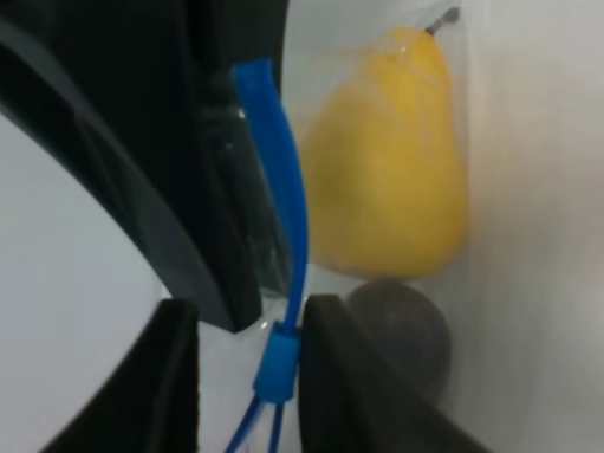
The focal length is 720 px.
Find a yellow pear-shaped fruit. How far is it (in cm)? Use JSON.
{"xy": [382, 160], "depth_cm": 22.3}
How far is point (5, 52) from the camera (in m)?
0.122
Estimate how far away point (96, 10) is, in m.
0.096
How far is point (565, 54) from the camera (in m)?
0.246
